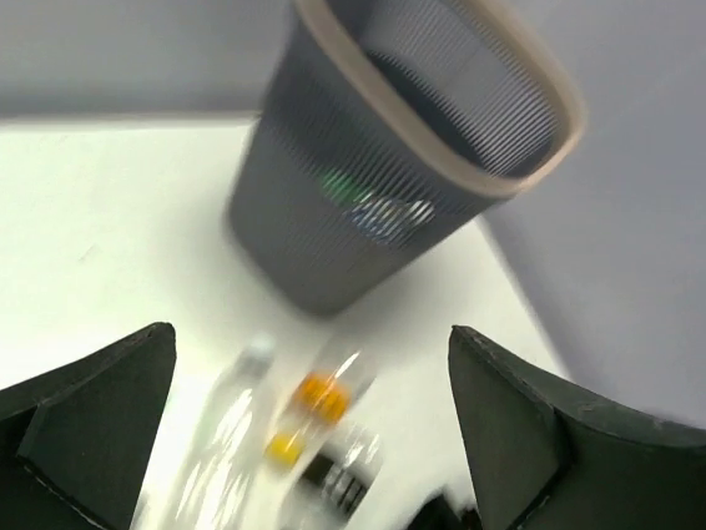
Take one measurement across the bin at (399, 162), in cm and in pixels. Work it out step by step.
Actual size ≈ 35.4 cm
Edges: (230, 202), (511, 16)
Size in pixels = √((511 − 230)² + (202 − 16)²) = 337 px
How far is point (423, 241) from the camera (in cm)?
43.4
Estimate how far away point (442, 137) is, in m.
0.589
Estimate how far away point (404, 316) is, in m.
0.637
